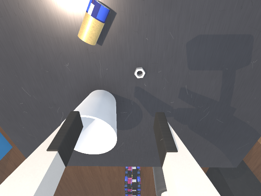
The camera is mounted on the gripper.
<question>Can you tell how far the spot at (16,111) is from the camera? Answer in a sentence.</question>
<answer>Relative to the camera, the spot at (16,111) sits at a depth of 27.5 centimeters.</answer>
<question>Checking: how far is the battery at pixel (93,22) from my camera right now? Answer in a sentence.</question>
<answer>Relative to the camera, the battery at pixel (93,22) sits at a depth of 15.9 centimeters.</answer>
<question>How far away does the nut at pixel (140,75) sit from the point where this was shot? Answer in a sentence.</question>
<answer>Seen from the camera, the nut at pixel (140,75) lies at a depth of 21.7 centimeters.</answer>
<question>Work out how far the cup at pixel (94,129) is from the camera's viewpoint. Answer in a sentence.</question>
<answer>Along the camera's viewing axis, the cup at pixel (94,129) is 23.4 centimeters out.</answer>
